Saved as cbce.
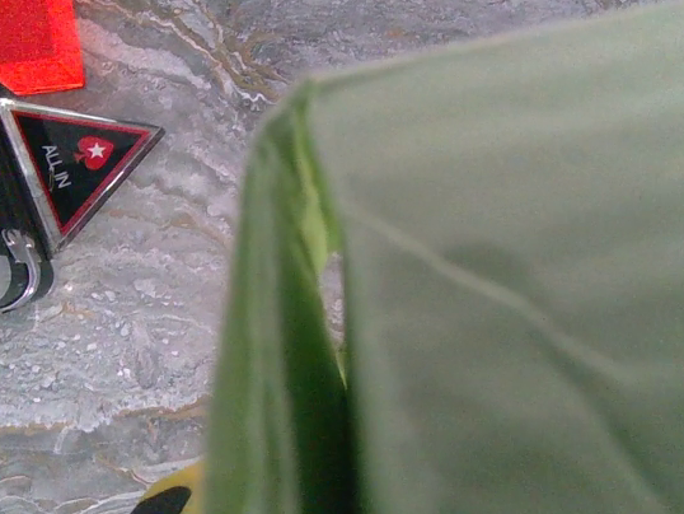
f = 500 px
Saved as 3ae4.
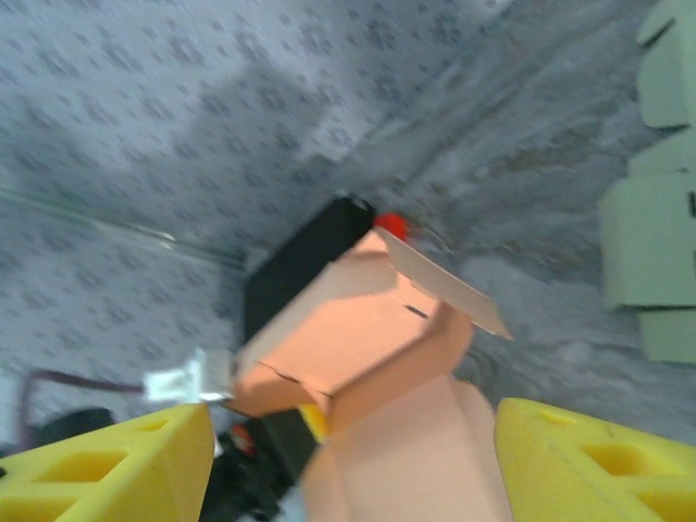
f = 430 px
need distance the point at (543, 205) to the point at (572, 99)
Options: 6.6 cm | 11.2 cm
11.2 cm
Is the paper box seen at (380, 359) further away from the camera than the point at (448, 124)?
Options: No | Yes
No
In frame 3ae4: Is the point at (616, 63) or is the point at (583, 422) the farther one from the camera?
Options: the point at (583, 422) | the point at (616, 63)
the point at (616, 63)
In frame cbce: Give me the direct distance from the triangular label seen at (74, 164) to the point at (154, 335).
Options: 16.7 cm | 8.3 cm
8.3 cm
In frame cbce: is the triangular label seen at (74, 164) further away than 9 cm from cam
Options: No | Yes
Yes
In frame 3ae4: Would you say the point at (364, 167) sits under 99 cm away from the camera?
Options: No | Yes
Yes
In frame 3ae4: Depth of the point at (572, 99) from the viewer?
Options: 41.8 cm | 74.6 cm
41.8 cm
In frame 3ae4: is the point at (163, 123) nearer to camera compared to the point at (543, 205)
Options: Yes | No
No
